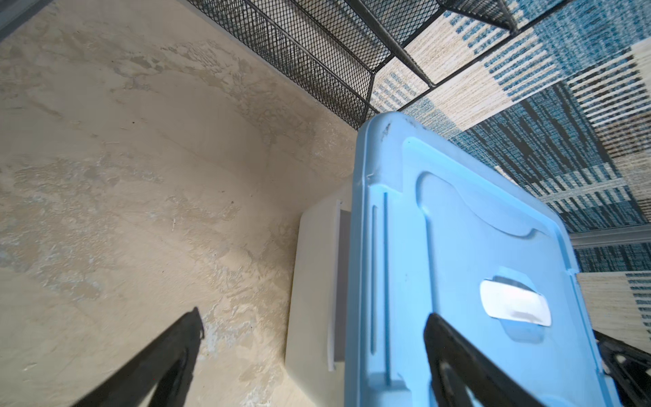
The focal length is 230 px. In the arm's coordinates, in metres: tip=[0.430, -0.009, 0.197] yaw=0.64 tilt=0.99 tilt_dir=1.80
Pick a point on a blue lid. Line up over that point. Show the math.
Blue lid: pixel (448, 228)
Going straight down, the gripper lands at: (217, 313)
Offset right in the image: about 0.131 m
Offset up in the image: about 0.060 m
Image right, in the arm's axes = (cos(yaw), sin(yaw)) = (cos(0.64), sin(0.64)) = (0.802, 0.597)
Image up, in the arm's axes = (-sin(yaw), cos(yaw)) = (-0.597, 0.802)
Move = offset right * image right + offset up * image up = 0.131 * (0.802, 0.597) + 0.060 * (-0.597, 0.802) = (0.069, 0.126) m
Goal = tip + move = (0.430, -0.009) + (0.069, 0.126) = (0.499, 0.117) m
Length of the move = sqrt(0.069^2 + 0.126^2) = 0.144 m
Already lined up (within 0.02 m)? 0.144 >= 0.02, so no
